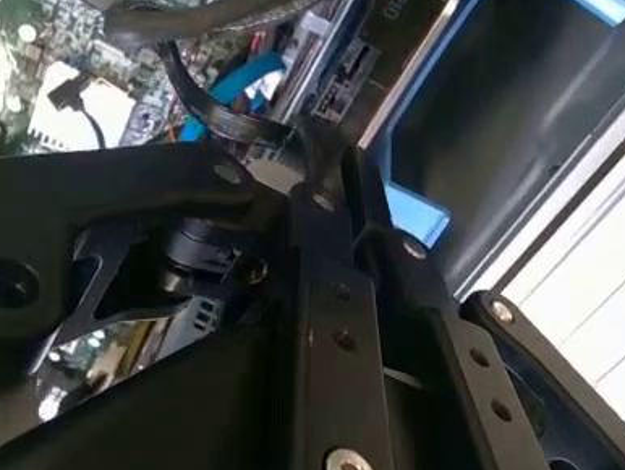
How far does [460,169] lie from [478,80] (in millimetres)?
46

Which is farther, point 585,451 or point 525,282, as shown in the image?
point 525,282

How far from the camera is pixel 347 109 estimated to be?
6.77 inches

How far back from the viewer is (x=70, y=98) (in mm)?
318

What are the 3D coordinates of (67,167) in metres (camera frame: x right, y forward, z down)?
(-0.036, 0.092, -0.010)

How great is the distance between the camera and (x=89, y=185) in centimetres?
9.1

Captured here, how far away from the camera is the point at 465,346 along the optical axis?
0.098 meters

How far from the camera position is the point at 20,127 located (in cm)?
33.6

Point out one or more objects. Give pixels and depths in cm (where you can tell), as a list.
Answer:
- disk [352, 68]: 16.6 cm
- black cable [214, 7]

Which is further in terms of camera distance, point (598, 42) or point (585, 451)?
point (598, 42)

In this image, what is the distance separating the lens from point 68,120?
32.4 centimetres

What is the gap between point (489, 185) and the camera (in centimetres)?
20.4

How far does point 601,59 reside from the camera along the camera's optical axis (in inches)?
6.92

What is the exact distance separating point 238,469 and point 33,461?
0.021 m

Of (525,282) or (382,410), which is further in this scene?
(525,282)

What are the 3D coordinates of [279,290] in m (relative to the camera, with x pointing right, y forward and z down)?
(-0.005, 0.098, 0.008)

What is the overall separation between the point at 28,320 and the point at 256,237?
48mm

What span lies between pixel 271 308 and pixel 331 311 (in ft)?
0.038
